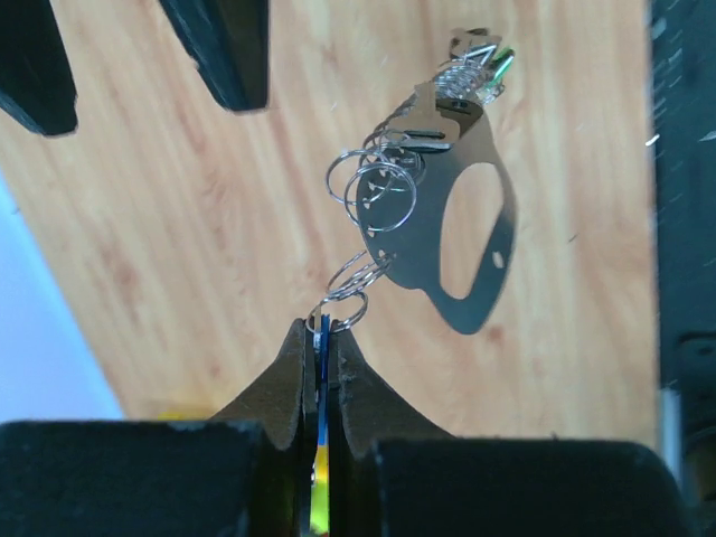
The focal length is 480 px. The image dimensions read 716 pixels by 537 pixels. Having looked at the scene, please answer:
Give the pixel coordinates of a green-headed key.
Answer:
(502,67)

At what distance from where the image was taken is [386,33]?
346 mm

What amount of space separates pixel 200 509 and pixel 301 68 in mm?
394

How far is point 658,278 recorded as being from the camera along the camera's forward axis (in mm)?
349

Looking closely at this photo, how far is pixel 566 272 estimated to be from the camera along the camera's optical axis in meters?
0.37

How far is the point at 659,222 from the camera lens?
33.2 cm

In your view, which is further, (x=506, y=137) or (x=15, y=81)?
(x=506, y=137)

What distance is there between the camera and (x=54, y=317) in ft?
2.23

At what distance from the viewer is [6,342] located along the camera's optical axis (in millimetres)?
619

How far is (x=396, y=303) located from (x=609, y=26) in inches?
10.12

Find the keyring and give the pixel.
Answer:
[499,253]

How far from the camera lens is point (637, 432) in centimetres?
40.9

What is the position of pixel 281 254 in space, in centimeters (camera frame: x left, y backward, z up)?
(7.6, -47.2, 1.4)

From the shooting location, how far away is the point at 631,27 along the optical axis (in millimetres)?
295

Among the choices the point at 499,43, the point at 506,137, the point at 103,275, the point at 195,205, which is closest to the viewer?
the point at 499,43

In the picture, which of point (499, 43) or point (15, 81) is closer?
point (15, 81)

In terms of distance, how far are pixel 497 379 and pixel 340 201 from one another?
8.31 inches

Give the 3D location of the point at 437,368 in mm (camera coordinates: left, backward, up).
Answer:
(-74, -459, -94)
